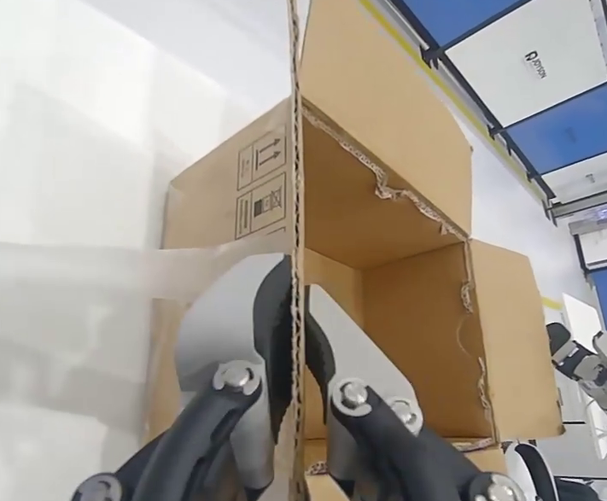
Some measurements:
the surface at (x=510, y=110) camera range - 3.7 meters
point-to-point distance the surface at (x=201, y=155)–the surface at (x=567, y=39) - 3.5 meters
which farther the surface at (x=195, y=190) vs the surface at (x=522, y=134) - the surface at (x=522, y=134)
estimated 3D distance, the surface at (x=590, y=491) to the surface at (x=461, y=337) - 2.0 meters
the surface at (x=201, y=155) distance from lens - 0.4 meters
the surface at (x=461, y=337) or the surface at (x=567, y=39) nearer camera - the surface at (x=461, y=337)
